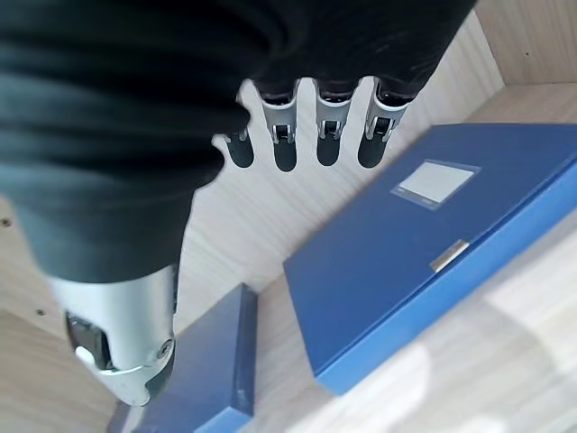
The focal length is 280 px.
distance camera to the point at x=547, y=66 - 30.4 cm
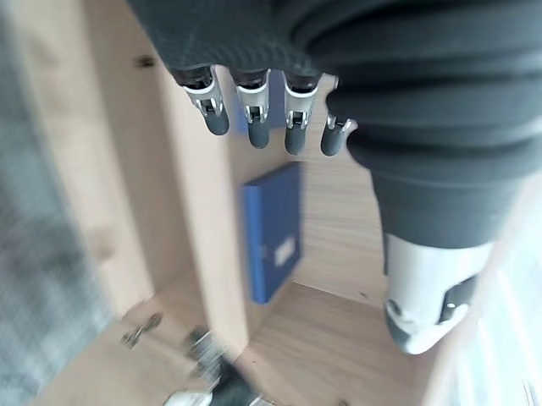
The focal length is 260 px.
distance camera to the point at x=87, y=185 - 61.7 cm
